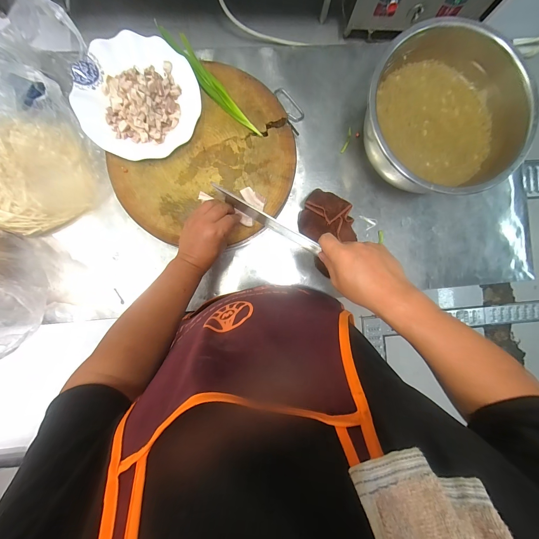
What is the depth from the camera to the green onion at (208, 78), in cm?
49.7
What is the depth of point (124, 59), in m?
0.454
